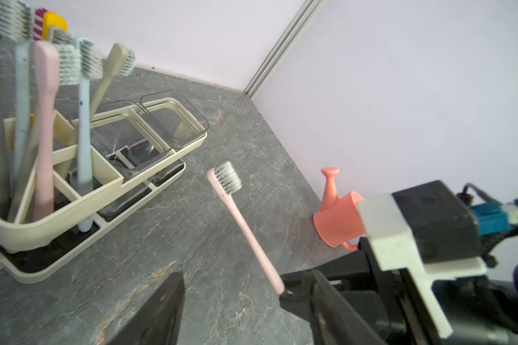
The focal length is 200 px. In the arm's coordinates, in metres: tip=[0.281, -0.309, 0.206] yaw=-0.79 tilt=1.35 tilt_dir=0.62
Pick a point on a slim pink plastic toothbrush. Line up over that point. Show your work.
Slim pink plastic toothbrush: at (56, 58)
Where the gripper would land: (135, 344)
Error right in the image: about -0.118 m
Error up in the image: about 0.072 m
Image right, in the arm's axes = (cos(yaw), sin(yaw)) = (cos(-0.79), sin(-0.79)) = (0.704, -0.710)
Image up, in the arm's axes = (-sin(yaw), cos(yaw)) = (0.710, 0.704)
Move = error right * image right + error up * image up = -0.118 * (0.704, -0.710) + 0.072 * (0.710, 0.704) = (-0.032, 0.134) m
New position = tip + move = (0.281, -0.309) + (-0.032, 0.134) = (0.249, -0.175) m
Distance to move = sqrt((-0.032)^2 + 0.134^2) = 0.138 m
Lined up already (within 0.02 m)? 0.138 >= 0.02, so no
